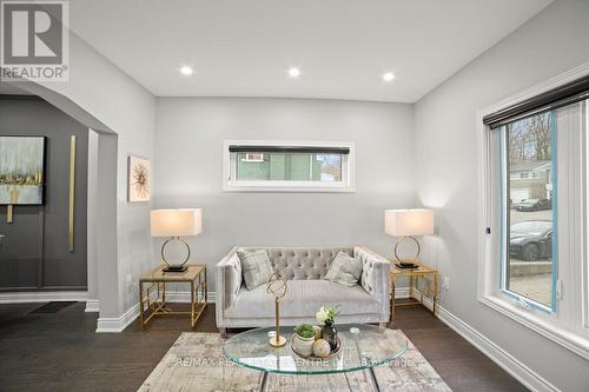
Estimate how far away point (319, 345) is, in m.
1.91
